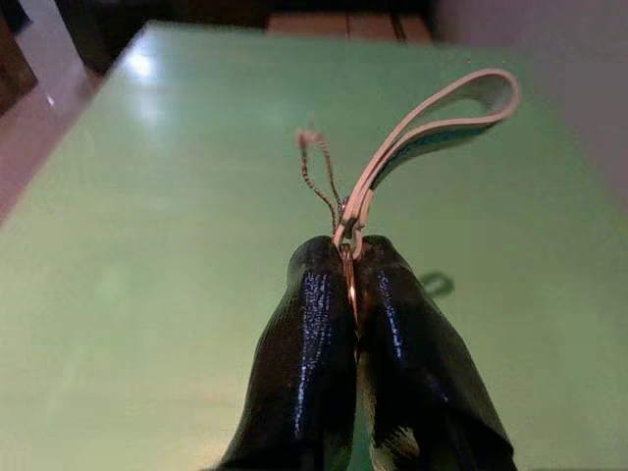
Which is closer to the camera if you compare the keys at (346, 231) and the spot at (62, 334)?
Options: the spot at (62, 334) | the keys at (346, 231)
the keys at (346, 231)
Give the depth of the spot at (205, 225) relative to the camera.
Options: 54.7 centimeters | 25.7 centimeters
25.7 centimeters
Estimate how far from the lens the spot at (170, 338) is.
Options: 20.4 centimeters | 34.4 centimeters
20.4 centimeters
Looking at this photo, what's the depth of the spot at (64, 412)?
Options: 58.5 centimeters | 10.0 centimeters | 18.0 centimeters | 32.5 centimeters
18.0 centimeters
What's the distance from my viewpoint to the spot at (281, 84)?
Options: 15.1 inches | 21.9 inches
15.1 inches
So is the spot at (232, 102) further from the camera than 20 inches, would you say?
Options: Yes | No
No
